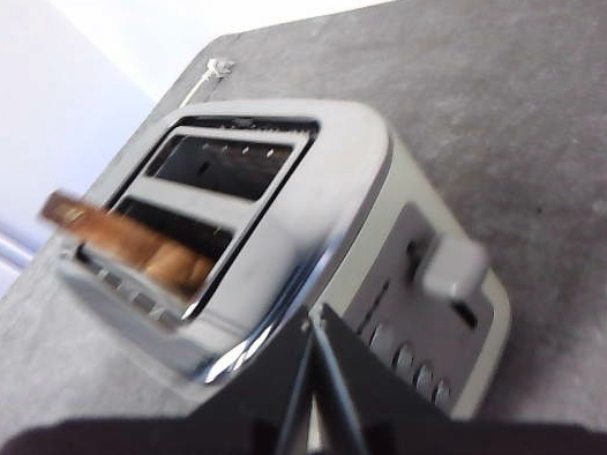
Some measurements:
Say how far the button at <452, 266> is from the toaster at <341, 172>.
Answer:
6.2 centimeters
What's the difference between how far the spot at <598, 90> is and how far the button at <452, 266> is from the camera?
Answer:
17.6 centimeters
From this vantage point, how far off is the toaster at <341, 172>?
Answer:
22.3 centimeters
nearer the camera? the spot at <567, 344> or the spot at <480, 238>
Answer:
The spot at <567, 344>
